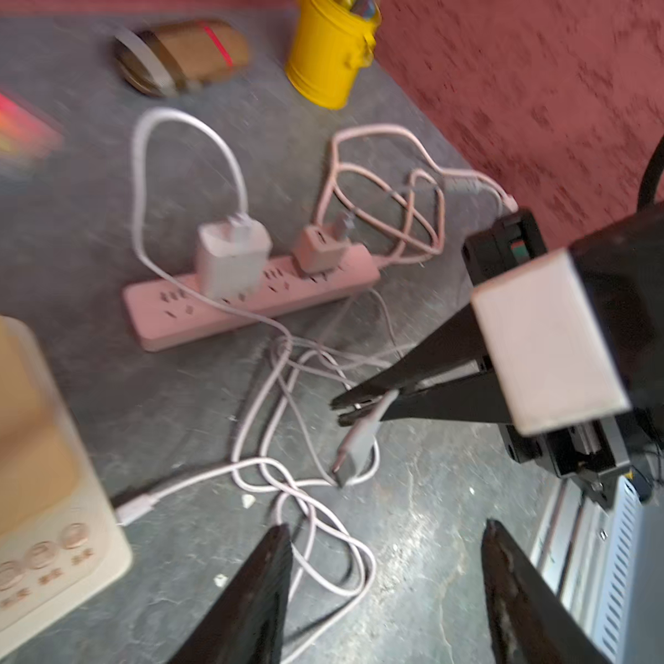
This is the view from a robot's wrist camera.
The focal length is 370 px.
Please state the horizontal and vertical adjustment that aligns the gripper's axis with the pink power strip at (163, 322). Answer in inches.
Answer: Left by 6.6 in / down by 1.3 in
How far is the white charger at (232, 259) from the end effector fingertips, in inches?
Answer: Around 9.0 in
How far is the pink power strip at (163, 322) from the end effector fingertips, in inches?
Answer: Around 10.1 in
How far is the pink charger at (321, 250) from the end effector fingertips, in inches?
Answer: Around 10.3 in
